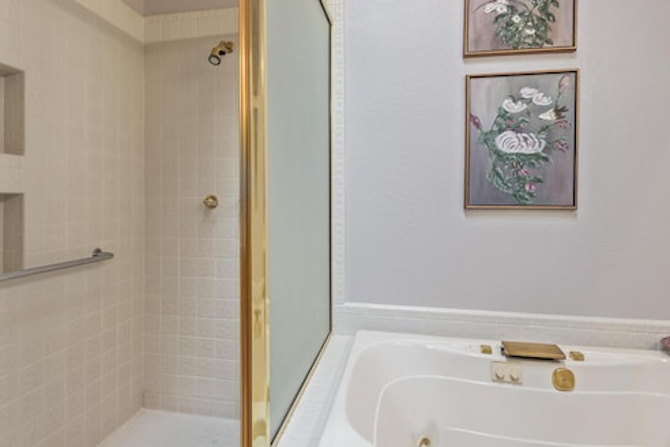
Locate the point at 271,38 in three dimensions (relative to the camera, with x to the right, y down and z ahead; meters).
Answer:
(-0.14, -0.41, 0.83)

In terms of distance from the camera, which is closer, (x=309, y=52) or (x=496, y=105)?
(x=309, y=52)

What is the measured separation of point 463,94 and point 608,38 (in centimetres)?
53

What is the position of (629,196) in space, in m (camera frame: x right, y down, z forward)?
(1.06, -0.10, 1.41)

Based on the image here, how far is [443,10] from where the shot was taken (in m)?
1.47

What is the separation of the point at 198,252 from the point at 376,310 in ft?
3.08

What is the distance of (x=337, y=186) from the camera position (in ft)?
5.17

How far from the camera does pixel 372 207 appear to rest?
1.57 metres

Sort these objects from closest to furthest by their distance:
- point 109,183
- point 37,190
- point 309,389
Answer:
point 309,389 < point 37,190 < point 109,183

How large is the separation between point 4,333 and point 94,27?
4.26 feet

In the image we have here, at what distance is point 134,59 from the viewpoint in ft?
6.08

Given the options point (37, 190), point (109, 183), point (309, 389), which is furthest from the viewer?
point (109, 183)

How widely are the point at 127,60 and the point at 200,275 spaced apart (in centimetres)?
114

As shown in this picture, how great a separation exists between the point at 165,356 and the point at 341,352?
1.06 m

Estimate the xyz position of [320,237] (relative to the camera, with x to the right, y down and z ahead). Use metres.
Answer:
(-0.06, 0.05, 1.39)

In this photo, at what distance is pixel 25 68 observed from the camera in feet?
4.30

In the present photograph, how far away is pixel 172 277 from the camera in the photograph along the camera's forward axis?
1.93 meters

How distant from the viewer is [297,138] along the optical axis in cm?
106

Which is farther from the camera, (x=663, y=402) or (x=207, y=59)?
(x=207, y=59)

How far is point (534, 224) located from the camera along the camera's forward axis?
147cm

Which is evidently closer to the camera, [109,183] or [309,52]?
[309,52]

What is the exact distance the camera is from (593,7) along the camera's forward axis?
4.56 ft

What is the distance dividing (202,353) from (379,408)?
1.07m
